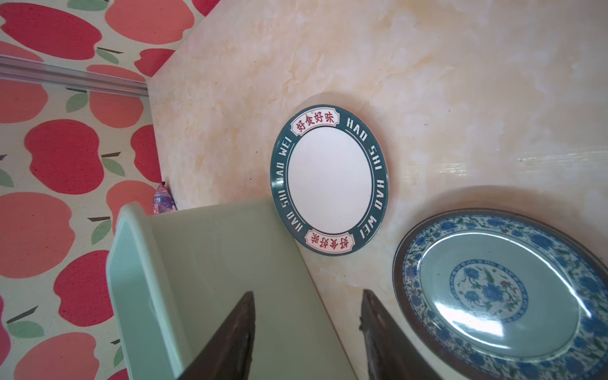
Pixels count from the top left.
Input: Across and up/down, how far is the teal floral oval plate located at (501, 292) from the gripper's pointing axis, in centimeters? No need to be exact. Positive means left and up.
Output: -17, -7
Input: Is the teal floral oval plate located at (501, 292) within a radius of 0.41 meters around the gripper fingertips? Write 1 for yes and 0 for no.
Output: 1
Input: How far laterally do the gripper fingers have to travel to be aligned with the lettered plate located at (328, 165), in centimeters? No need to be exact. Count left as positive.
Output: -3
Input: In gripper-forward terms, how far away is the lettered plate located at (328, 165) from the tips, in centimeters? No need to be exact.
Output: 20
